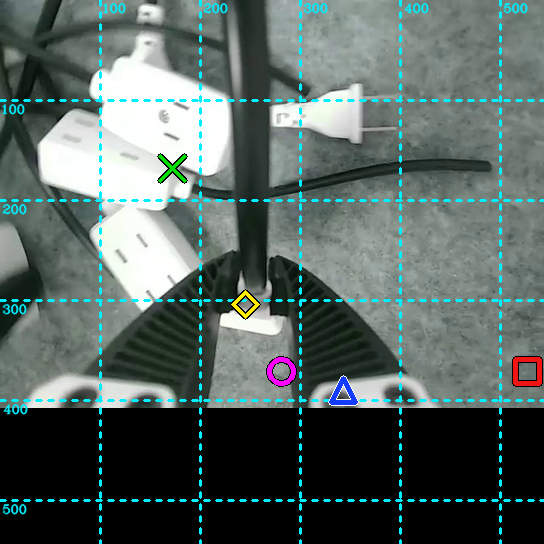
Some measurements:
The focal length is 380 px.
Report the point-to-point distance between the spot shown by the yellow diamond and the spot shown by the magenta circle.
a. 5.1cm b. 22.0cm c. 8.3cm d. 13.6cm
c. 8.3cm
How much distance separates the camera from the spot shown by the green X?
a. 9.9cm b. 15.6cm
b. 15.6cm
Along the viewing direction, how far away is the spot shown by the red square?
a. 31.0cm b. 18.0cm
b. 18.0cm
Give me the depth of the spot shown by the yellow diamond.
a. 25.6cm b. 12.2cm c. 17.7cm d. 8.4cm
b. 12.2cm
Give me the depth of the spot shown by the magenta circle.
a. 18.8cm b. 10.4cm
a. 18.8cm
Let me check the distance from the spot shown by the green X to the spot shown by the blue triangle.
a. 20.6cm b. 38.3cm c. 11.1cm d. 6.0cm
c. 11.1cm
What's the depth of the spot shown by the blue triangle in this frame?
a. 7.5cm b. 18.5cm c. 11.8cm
a. 7.5cm
